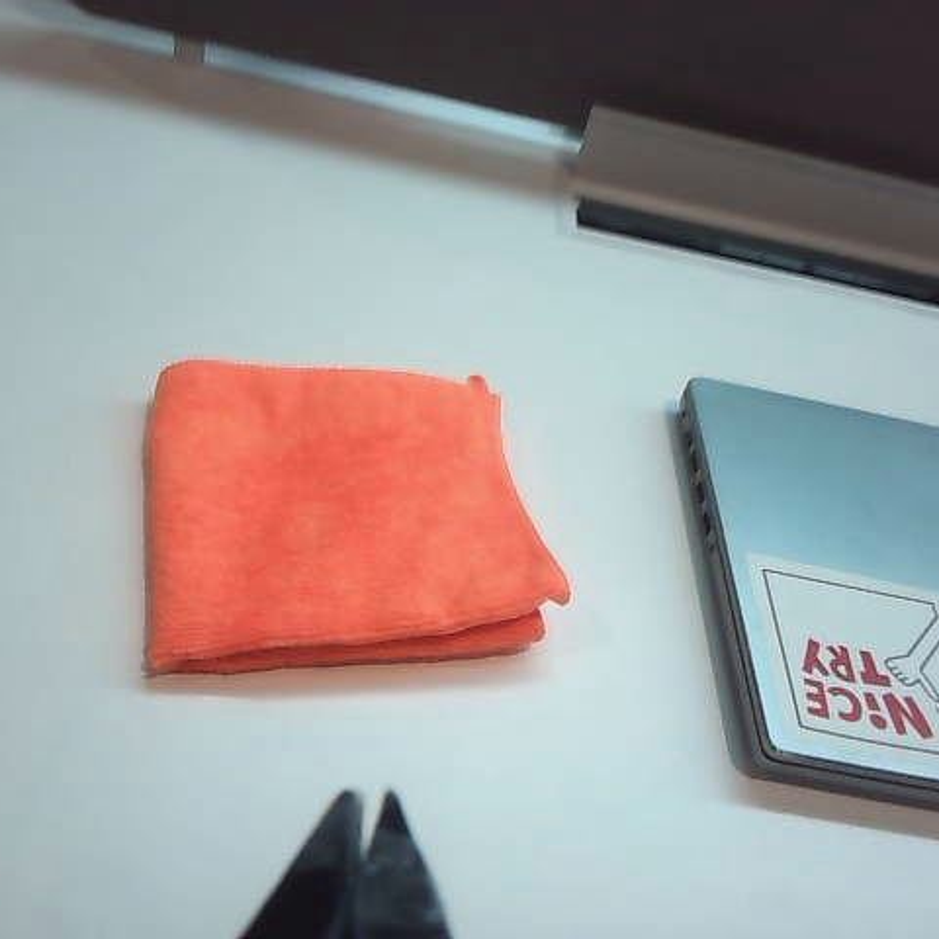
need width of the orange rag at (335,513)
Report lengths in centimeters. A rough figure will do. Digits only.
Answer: 15
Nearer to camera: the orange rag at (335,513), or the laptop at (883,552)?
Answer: orange rag
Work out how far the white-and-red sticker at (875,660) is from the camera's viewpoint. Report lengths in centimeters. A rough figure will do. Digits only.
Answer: 35
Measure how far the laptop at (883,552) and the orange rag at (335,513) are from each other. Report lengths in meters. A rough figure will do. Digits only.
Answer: 0.25
